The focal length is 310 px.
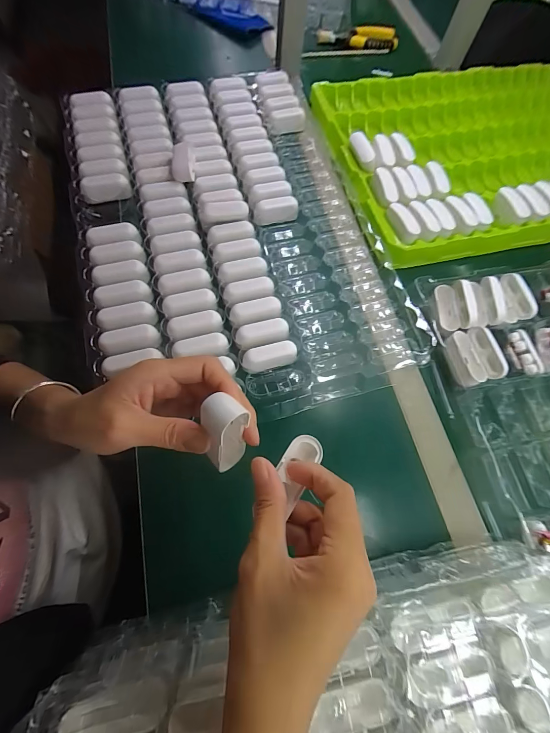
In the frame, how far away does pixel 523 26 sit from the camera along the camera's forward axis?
635mm

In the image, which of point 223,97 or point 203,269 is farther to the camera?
point 223,97

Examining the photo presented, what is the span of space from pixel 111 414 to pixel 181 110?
1.714ft

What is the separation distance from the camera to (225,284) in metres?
0.38

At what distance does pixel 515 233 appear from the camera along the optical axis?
457 mm

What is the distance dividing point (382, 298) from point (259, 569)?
358 millimetres

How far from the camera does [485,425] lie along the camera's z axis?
36.8 centimetres

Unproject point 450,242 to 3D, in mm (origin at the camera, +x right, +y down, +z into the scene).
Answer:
(249, -177, 443)

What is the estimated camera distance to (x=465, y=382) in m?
0.37

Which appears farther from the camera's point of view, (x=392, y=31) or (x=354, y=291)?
(x=392, y=31)

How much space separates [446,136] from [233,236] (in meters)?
0.43

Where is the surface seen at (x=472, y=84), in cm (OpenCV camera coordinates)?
(37.7, -53.7, 59.5)

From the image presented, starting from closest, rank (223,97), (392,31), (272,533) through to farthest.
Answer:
1. (272,533)
2. (223,97)
3. (392,31)

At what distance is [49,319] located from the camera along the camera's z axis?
93.4 cm

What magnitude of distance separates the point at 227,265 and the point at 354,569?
1.128 feet

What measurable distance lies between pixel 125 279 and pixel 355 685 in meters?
0.43

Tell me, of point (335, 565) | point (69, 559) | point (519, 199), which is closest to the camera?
point (335, 565)

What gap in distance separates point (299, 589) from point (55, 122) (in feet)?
5.52

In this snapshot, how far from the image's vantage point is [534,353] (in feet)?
1.29

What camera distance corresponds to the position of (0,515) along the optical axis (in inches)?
9.50

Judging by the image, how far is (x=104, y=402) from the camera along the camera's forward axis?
0.20 metres

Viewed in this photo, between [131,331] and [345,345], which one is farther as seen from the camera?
[345,345]

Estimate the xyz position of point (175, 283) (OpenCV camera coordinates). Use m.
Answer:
(-0.121, -0.101, 0.380)
